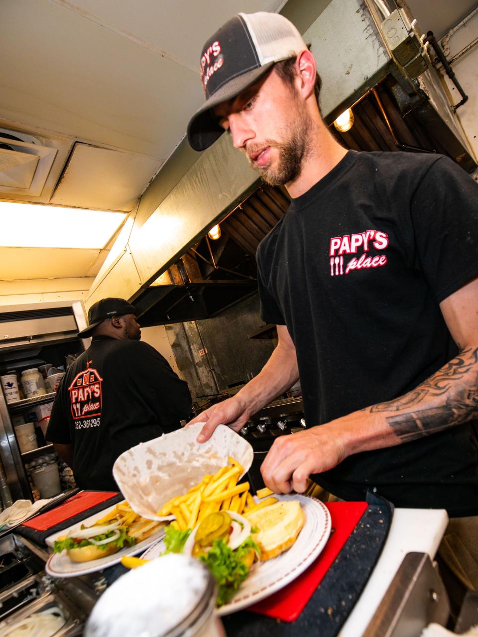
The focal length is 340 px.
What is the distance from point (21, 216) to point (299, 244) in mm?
3299

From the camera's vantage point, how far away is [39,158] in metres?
2.67

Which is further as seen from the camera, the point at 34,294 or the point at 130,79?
the point at 34,294

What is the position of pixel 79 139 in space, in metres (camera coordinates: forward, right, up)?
(2.60, -1.22, 1.37)

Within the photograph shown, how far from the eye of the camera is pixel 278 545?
64 cm

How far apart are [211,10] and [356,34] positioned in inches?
34.1

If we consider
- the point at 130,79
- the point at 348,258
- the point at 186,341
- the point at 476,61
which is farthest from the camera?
the point at 186,341

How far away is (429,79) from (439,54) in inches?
34.1

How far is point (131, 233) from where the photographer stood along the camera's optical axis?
3.60 meters

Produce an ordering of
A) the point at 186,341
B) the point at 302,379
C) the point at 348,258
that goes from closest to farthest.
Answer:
1. the point at 348,258
2. the point at 302,379
3. the point at 186,341

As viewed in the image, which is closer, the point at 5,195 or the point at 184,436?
the point at 184,436

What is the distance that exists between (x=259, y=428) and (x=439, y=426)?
281cm

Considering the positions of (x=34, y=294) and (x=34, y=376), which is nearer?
(x=34, y=376)

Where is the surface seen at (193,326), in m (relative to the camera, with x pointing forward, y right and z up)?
(5.92, -0.79, -0.14)

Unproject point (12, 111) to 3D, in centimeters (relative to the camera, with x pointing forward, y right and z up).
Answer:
(224, -150, 136)

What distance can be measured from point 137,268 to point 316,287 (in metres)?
2.66

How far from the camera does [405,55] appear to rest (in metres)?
1.50

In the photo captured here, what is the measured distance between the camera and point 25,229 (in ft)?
12.0

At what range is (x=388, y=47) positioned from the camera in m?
1.50

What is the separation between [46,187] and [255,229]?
1.93 meters

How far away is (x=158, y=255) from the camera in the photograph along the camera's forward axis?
312 centimetres

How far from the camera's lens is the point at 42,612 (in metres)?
0.90

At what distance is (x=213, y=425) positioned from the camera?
1229mm
